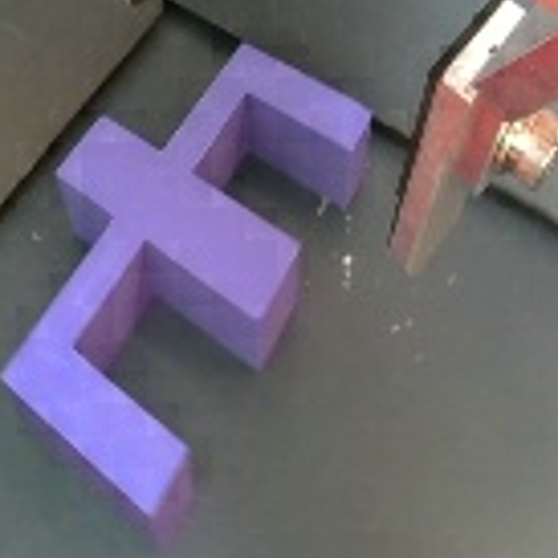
Input: Next, the distance between the surface at [274, 527] and the surface at [258, 266]. In centimetres, please. Answer in JSON.
Output: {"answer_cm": 7.0}
Input: Seen from the camera, which is farther off, the surface at [539, 95] or the surface at [274, 527]? Answer in JSON.
Output: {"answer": "surface at [274, 527]"}
Input: does the surface at [128, 181] exceed 60 centimeters in distance from the camera
Answer in JSON.
Output: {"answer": false}
Input: In three-dimensional space, how far apart are the surface at [213, 201] and the surface at [91, 539], in centimetres? Answer in JSON.
Output: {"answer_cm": 10.4}
Input: Camera-to-surface at [213, 201] range, in centimetres? Answer in JSON.
Output: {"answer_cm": 25.3}
Input: Give me the depth of the surface at [205, 503]. In centimetres, please. Answer in JSON.
Output: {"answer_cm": 23.2}
